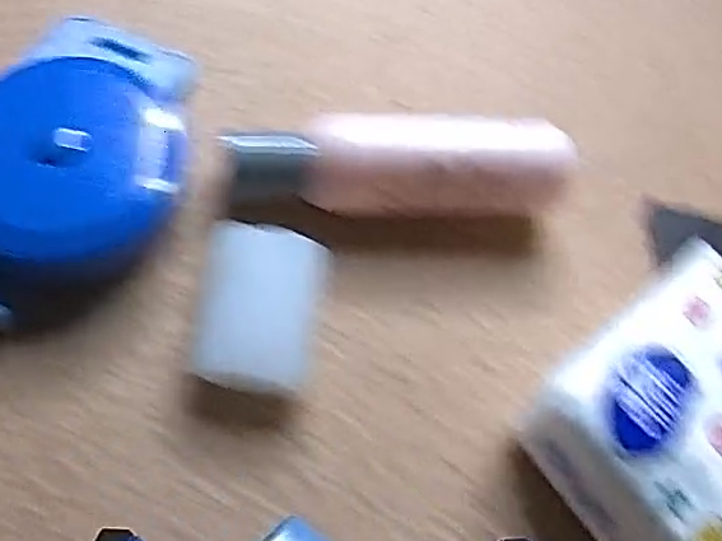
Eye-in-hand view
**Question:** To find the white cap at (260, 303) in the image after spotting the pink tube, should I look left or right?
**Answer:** Left.

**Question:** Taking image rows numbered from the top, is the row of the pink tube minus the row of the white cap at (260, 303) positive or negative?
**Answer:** Negative.

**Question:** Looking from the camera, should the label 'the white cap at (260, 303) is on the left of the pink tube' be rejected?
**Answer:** No.

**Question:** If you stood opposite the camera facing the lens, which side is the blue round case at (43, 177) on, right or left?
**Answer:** Right.

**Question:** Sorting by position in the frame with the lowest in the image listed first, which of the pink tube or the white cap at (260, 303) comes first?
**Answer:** The white cap.

